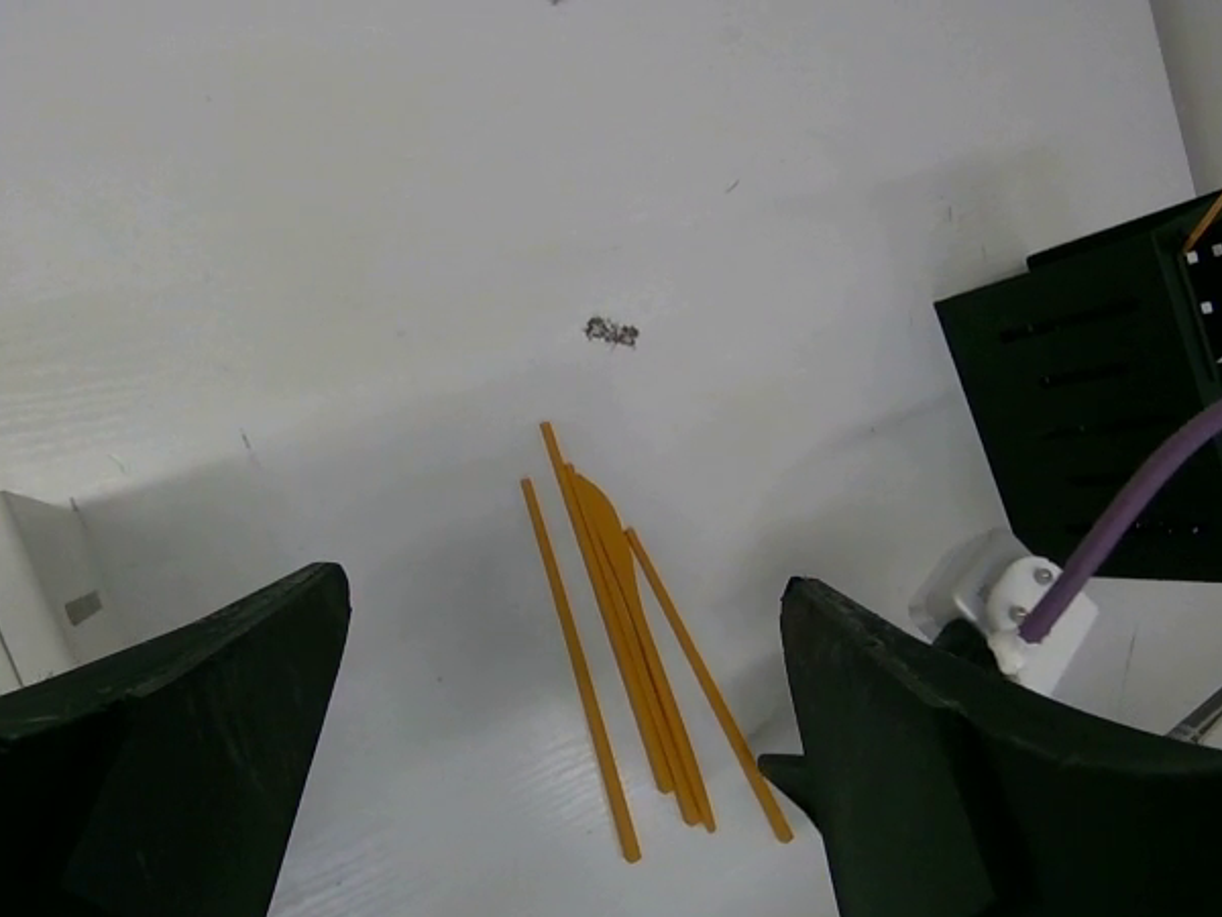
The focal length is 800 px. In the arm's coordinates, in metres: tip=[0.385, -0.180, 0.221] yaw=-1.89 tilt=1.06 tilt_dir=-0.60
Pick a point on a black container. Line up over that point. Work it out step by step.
Black container: at (1088, 355)
Going straight down, the gripper lands at: (358, 585)
Error right in the image: about 0.359 m
Error up in the image: about 0.124 m
Image right, in the arm's axes = (cos(yaw), sin(yaw)) = (cos(-1.89), sin(-1.89)) = (-0.314, -0.949)
Image up, in the arm's axes = (-sin(yaw), cos(yaw)) = (0.949, -0.314)
Move = error right * image right + error up * image up = 0.359 * (-0.314, -0.949) + 0.124 * (0.949, -0.314) = (0.005, -0.380) m
New position = tip + move = (0.385, -0.180) + (0.005, -0.380) = (0.390, -0.560) m
Length of the move = sqrt(0.005^2 + (-0.380)^2) = 0.380 m
Lined up before moving (within 0.02 m)? 0.380 >= 0.02, so no
